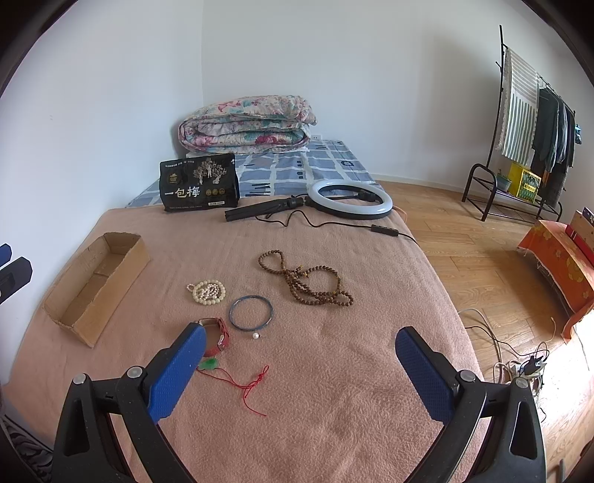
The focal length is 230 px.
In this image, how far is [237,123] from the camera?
101.6cm

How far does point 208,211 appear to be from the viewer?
1.956ft

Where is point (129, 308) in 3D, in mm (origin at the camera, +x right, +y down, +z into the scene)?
(-313, 92, 332)

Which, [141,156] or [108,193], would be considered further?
[141,156]

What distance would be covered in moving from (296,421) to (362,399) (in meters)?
0.087

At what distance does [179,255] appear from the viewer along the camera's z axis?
0.451 metres

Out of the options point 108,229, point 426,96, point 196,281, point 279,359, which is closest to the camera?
point 279,359

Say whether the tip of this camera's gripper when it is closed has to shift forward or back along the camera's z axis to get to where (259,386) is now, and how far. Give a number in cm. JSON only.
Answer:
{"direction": "forward", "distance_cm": 12.6}

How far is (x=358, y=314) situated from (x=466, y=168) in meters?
2.075

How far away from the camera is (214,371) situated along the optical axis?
26.5 cm

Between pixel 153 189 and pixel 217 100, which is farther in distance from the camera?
pixel 217 100

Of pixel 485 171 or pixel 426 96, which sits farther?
pixel 485 171

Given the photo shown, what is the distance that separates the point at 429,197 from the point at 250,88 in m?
1.552

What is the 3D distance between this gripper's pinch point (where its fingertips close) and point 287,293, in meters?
0.249

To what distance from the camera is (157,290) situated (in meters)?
0.371

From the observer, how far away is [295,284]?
38.2 cm

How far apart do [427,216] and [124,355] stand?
1564 millimetres

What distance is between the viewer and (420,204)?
141.7 cm

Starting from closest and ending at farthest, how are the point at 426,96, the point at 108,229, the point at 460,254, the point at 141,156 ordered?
the point at 108,229 → the point at 141,156 → the point at 460,254 → the point at 426,96

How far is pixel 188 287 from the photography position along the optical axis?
38.1 cm

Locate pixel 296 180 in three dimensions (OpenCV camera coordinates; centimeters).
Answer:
(-0.8, -28.5, 80.7)

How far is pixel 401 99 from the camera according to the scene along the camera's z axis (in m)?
1.272

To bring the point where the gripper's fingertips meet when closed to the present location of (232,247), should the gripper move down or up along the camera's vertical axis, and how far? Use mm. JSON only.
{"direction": "up", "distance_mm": 60}

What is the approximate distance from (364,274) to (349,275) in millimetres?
30

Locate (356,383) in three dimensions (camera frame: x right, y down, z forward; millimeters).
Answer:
(74, 160, 254)

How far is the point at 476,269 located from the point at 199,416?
4.053 feet

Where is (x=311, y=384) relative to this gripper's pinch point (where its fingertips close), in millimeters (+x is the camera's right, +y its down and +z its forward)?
(15, 123, 130)
